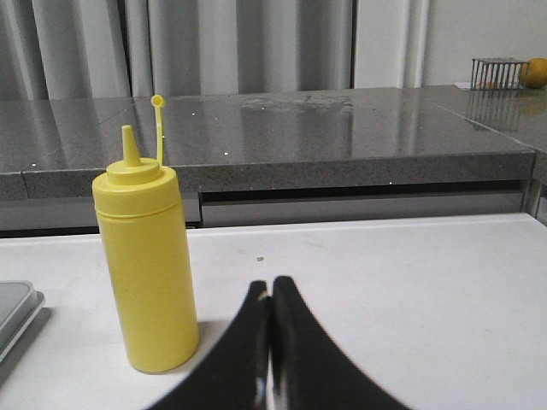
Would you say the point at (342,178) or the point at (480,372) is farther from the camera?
point at (342,178)
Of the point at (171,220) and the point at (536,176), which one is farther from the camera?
point at (536,176)
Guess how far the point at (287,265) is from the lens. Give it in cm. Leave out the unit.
50.6
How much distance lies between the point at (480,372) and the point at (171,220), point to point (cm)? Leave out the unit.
27.4
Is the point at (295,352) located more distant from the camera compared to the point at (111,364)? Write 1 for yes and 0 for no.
0
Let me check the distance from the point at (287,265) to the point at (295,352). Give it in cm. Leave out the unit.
43.3
